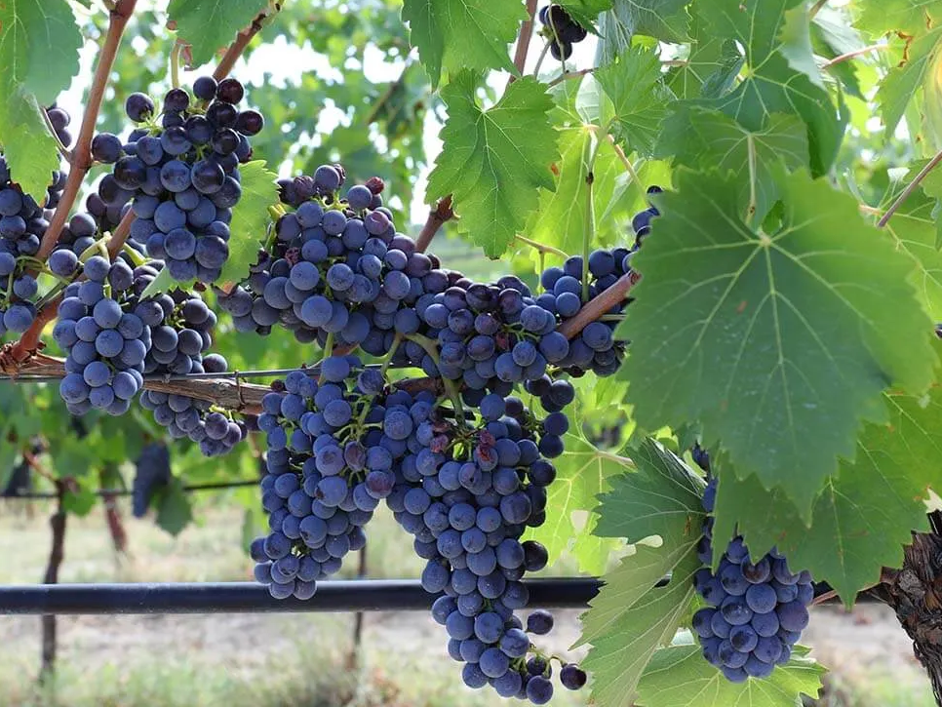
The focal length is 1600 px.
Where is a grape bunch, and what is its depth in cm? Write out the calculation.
Position in the image: (322, 471)
Edge pixels: (287, 597), (352, 359)
Span in the image = √((352 - 287)² + (597 - 359)²) = 247 px
Physical span ≈ 16.6 cm
Depth = focal length · physical span / span in the image = 1600 · 16.6 / 247 = 107.5 cm
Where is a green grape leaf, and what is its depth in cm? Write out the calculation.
Position in the image: (773, 327)
Edge pixels: (661, 208), (861, 418)
Span in the image = √((861 - 661)² + (418 - 208)²) = 290 px
Physical span ≈ 15.9 cm
Depth = focal length · physical span / span in the image = 1600 · 15.9 / 290 = 87.7 cm
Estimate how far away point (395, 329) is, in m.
1.10
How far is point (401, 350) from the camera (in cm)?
111.6
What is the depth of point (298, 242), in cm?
109.6
